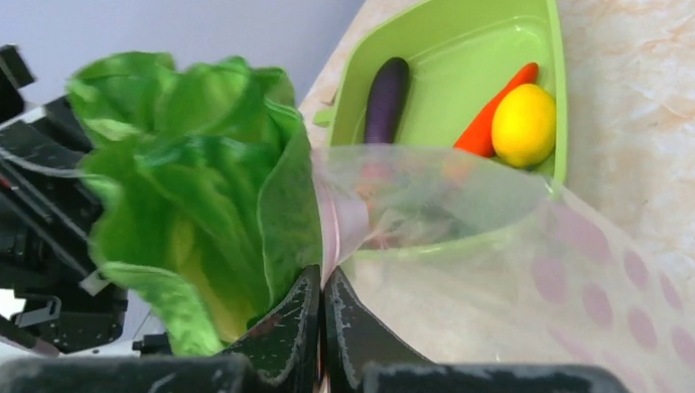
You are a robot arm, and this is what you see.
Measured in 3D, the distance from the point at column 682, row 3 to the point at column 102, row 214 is 0.562 metres.
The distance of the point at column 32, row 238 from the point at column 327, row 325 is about 0.278 metres.
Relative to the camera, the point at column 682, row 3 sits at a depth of 0.456 metres.
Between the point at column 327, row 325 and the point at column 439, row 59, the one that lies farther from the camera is the point at column 439, row 59.
